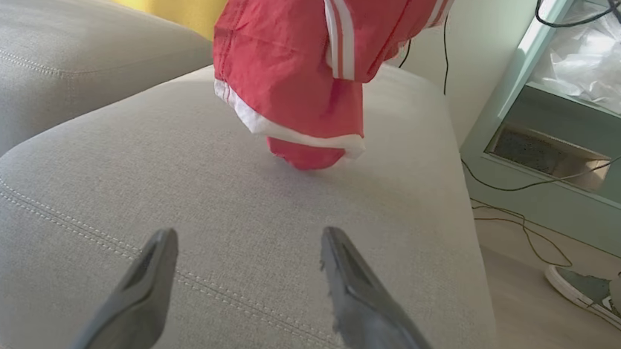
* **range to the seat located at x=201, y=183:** 34.6 cm
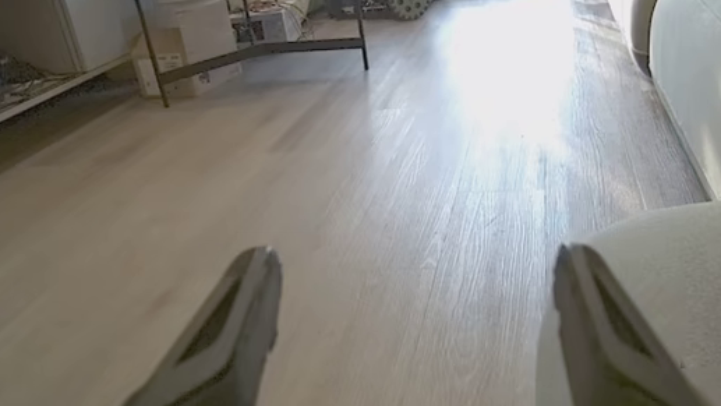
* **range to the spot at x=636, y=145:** 146.7 cm
